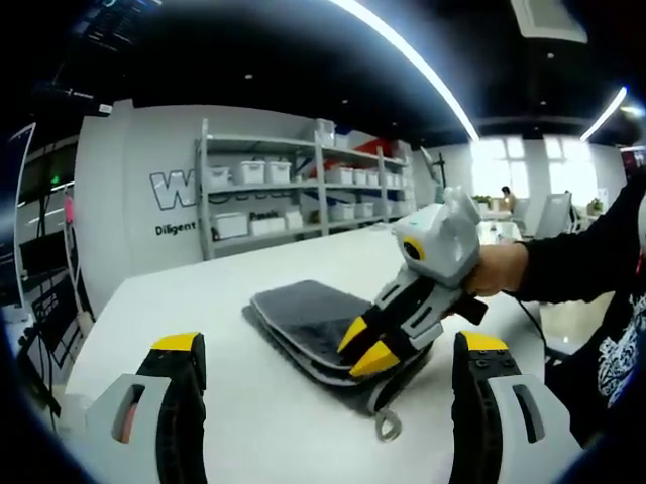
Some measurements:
the white table at [192, 303] or the folded grey towel at [314, 321] nearer to camera
The folded grey towel
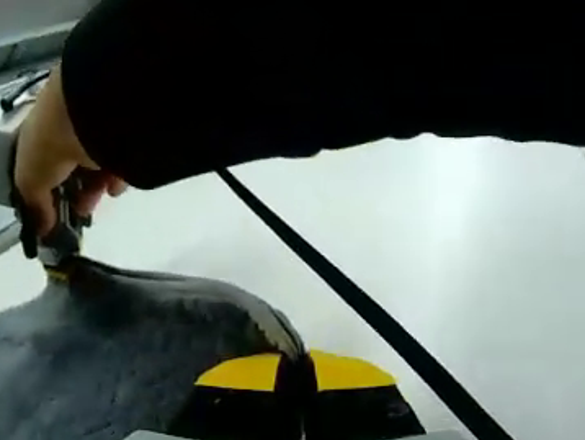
the spot at pixel [468, 295] or the spot at pixel [497, 237] nearer to camera
The spot at pixel [468, 295]
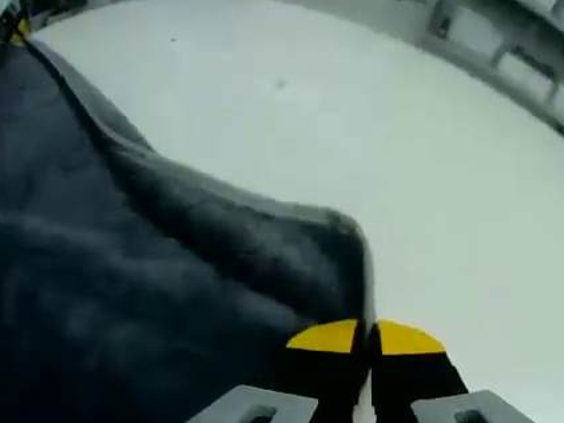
the spot at pixel [342, 88] or the spot at pixel [237, 4] nearer to camera
The spot at pixel [342, 88]
